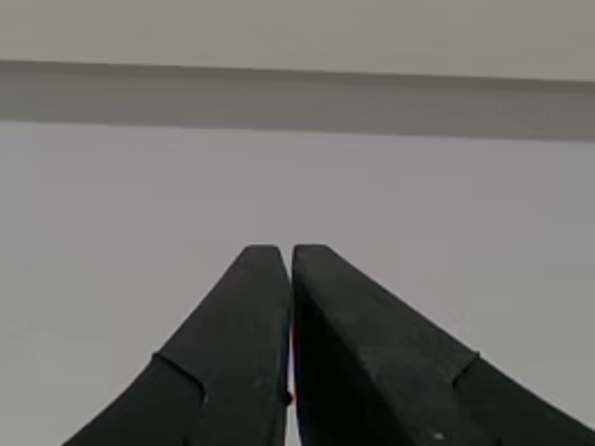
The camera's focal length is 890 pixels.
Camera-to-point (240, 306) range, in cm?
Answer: approximately 8.6cm
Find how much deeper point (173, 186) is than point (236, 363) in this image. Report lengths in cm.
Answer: approximately 47.4cm
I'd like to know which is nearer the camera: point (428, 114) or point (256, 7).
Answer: point (256, 7)
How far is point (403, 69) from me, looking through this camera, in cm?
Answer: approximately 49.7cm
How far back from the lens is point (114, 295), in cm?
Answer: approximately 57.1cm
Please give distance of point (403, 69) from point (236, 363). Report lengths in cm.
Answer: approximately 43.9cm
